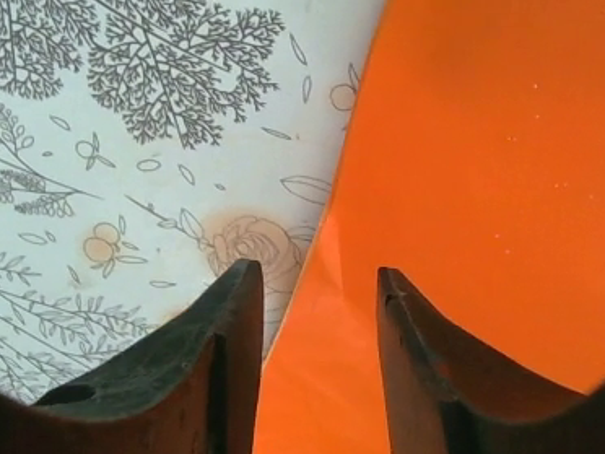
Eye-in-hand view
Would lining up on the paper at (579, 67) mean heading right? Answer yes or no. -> yes
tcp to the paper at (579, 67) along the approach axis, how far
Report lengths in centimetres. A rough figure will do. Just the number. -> 8
